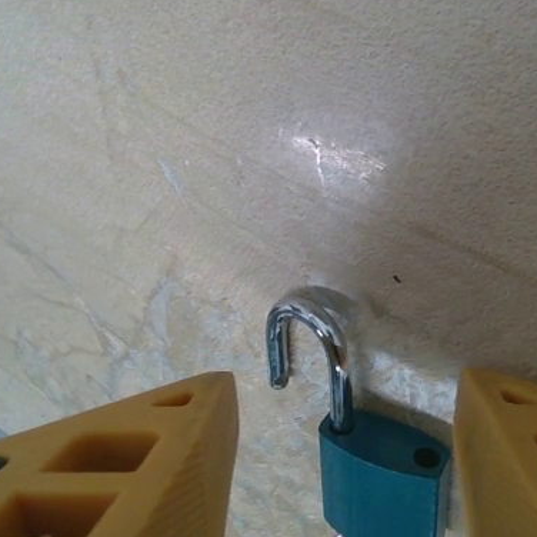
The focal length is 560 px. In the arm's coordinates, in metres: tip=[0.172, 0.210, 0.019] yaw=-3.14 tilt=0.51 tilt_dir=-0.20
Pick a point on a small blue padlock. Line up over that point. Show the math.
Small blue padlock: pixel (383, 467)
Where the gripper would land: (379, 357)
Error right in the image ≈ 0.005 m
Error up in the image ≈ -0.016 m
Image right, in the arm's axes = (cos(yaw), sin(yaw)) = (cos(-3.14), sin(-3.14)) = (-1.000, -0.002)
Image up, in the arm's axes = (-sin(yaw), cos(yaw)) = (0.002, -1.000)
Move = error right × image right + error up × image up = 0.005 × (-1.000, -0.002) + (-0.016) × (0.002, -1.000) = (-0.005, 0.016) m
Goal = tip + move = (0.172, 0.210) + (-0.005, 0.016) = (0.167, 0.226) m
Distance to move = √((-0.005)² + 0.016²) = 0.017 m
Lined up already (within 0.02 m)? 0.017 < 0.02, so yes
